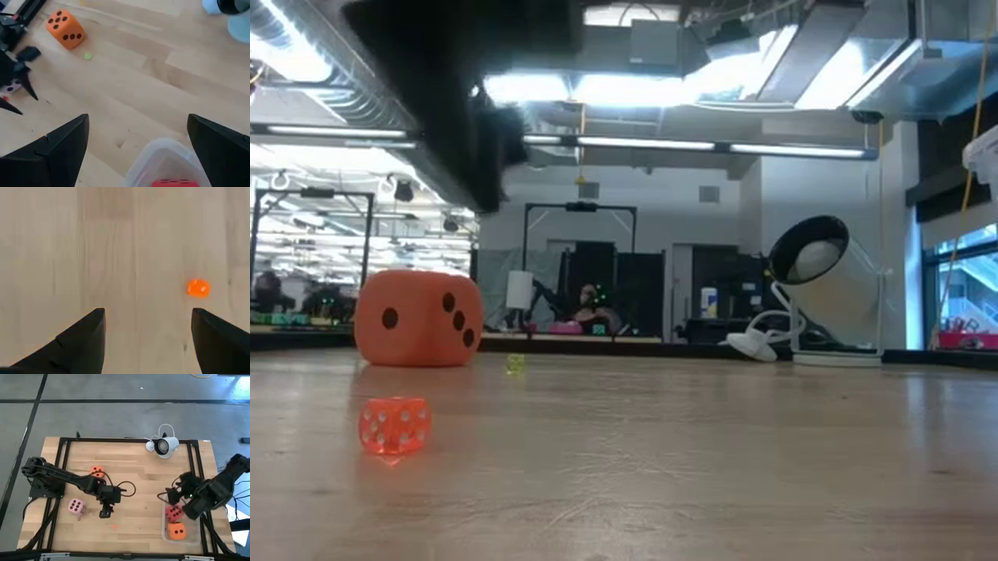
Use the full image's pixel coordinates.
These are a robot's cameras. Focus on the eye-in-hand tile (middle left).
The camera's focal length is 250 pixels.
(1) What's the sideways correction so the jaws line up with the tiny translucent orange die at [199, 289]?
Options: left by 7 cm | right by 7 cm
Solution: right by 7 cm
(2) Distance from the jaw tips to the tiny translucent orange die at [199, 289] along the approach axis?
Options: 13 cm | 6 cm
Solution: 13 cm
